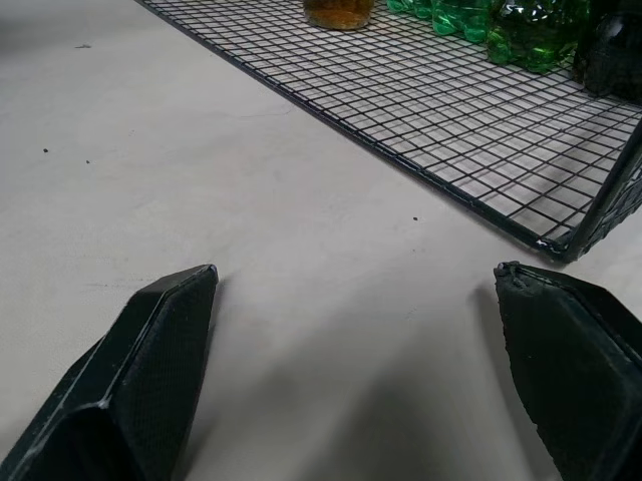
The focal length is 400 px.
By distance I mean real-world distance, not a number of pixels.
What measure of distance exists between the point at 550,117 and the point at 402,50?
0.108 meters

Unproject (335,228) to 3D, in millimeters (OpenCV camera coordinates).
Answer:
(6, -4, 129)

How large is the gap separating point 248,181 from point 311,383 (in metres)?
0.081

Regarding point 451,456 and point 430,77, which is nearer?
point 451,456

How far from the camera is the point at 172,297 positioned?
0.245 feet

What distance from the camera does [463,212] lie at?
5.31 inches

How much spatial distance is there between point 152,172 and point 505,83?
197 millimetres

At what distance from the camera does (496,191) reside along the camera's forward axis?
140 millimetres

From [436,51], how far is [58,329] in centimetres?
26.2

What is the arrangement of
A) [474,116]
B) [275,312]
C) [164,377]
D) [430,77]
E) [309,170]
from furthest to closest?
[430,77] → [474,116] → [309,170] → [275,312] → [164,377]

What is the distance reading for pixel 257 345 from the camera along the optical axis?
0.323 feet

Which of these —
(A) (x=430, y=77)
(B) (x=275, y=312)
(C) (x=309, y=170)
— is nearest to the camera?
(B) (x=275, y=312)

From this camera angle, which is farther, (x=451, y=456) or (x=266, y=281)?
(x=266, y=281)

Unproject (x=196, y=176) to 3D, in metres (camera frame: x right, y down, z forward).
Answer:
(-0.045, -0.024, 0.147)

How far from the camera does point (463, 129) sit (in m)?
0.176

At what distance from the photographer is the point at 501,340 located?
10.1 cm

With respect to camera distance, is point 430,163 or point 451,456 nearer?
point 451,456

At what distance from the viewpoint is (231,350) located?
0.097 m

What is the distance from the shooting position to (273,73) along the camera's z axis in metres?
0.216

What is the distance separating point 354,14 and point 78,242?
0.807 feet

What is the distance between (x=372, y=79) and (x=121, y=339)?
194 millimetres

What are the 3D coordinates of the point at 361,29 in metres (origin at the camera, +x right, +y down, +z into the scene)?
(0.033, -0.156, 0.289)

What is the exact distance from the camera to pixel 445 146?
0.162 m
